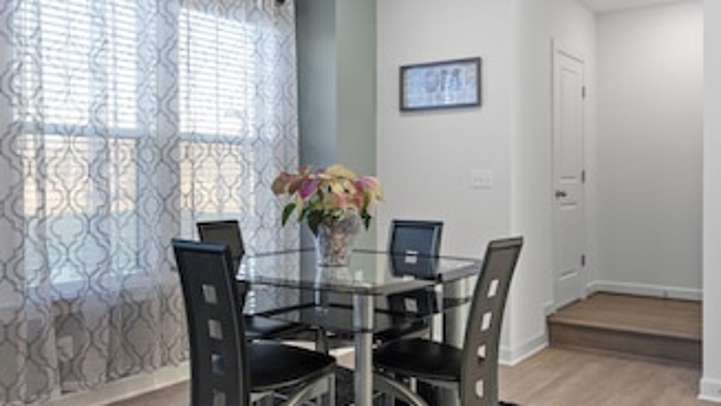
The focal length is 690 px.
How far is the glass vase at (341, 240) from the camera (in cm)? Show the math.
Opposite edges: (345, 214), (345, 266)
Real size ≈ 19.9 cm
Size in pixels = 266 - 214 = 52 px
Depth = focal length × real size / size in pixels = 690 × 19.9 / 52 = 264.1 cm
